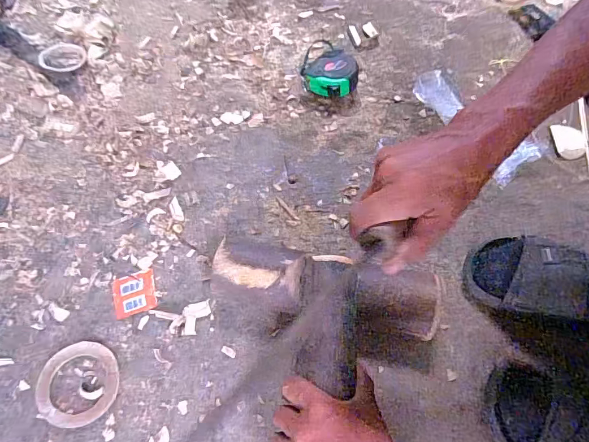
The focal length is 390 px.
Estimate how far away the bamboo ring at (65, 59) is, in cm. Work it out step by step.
Opposite edges: (37, 57), (87, 57)
True size ≈ 8.9 cm
Size in the image = 87 − 37 = 50 px
Depth = focal length × true size / size in the image = 390 × 8.9 / 50 = 69.4 cm
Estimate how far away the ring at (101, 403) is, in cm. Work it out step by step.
Opposite edges: (77, 342), (76, 427)
True size ≈ 10.2 cm
Size in the image = √((77 − 76)² + (427 − 342)²) = 85 px
Depth = focal length × true size / size in the image = 390 × 10.2 / 85 = 46.8 cm
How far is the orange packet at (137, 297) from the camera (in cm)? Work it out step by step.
Opposite edges: (112, 301), (155, 288)
True size ≈ 6.0 cm
Size in the image = √((155 − 112)² + (301 − 288)²) = 45 px
Depth = focal length × true size / size in the image = 390 × 6.0 / 45 = 52.0 cm
